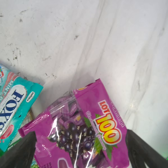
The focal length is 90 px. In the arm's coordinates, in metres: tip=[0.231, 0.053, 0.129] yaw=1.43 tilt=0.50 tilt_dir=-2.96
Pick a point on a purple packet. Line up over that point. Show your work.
Purple packet: at (77, 116)
Going straight down, the gripper lands at: (84, 114)
Offset right in the image ≈ -0.012 m
Offset up in the image ≈ -0.003 m
Image right, in the arm's axes = (cos(yaw), sin(yaw)) = (cos(1.43), sin(1.43)) = (0.140, 0.990)
Image up, in the arm's axes = (-sin(yaw), cos(yaw)) = (-0.990, 0.140)
Move = offset right × image right + offset up × image up = -0.012 × (0.140, 0.990) + (-0.003) × (-0.990, 0.140) = (0.001, -0.012) m
Goal = tip + move = (0.231, 0.053) + (0.001, -0.012) = (0.232, 0.041) m
Length of the move = √(0.001² + (-0.012)²) = 0.012 m
Lined up already (within 0.02 m)? 0.012 < 0.02, so yes
